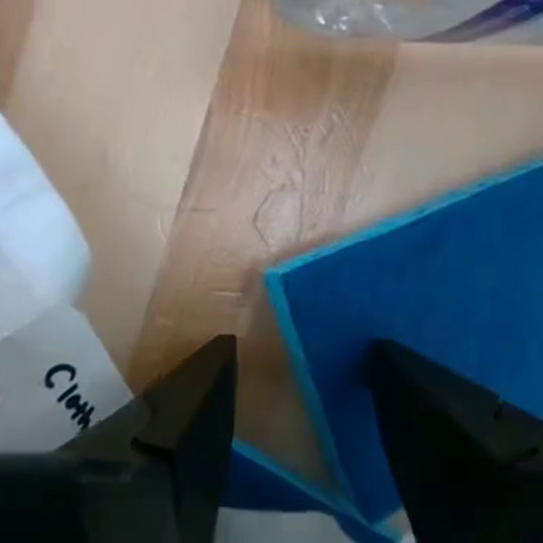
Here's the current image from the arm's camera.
How far forward of the tool tip is the blue rectangular sponge at [510, 279], along the tool axis? Measure in inches. Just the number.
Answer:
0.4
What's the lateral misalignment of the blue rectangular sponge at [510, 279] relative to the jaws? Measure in inches.
Answer:
right by 1.9
